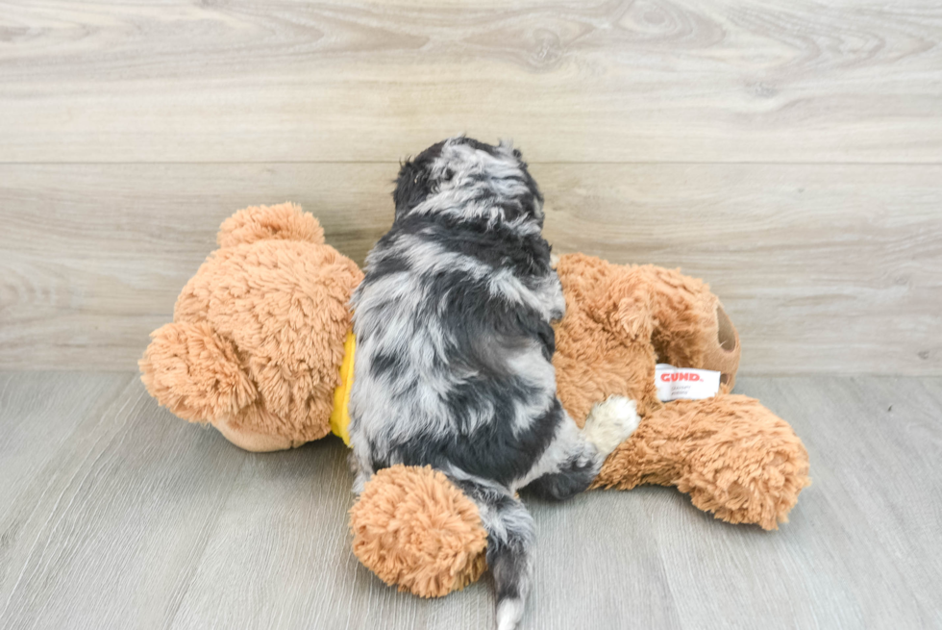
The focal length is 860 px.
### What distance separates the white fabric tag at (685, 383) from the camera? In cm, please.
58.2 cm

